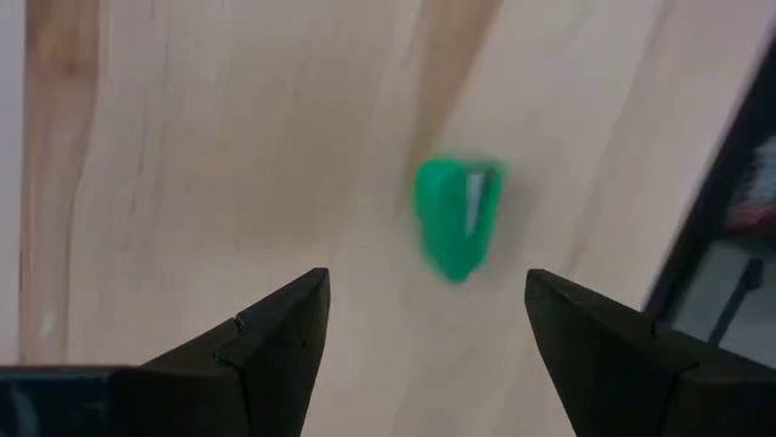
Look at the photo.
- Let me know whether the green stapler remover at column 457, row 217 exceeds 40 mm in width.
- No.
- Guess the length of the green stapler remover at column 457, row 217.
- close to 4.1 cm
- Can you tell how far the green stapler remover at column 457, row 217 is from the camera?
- Somewhere near 12.6 cm.
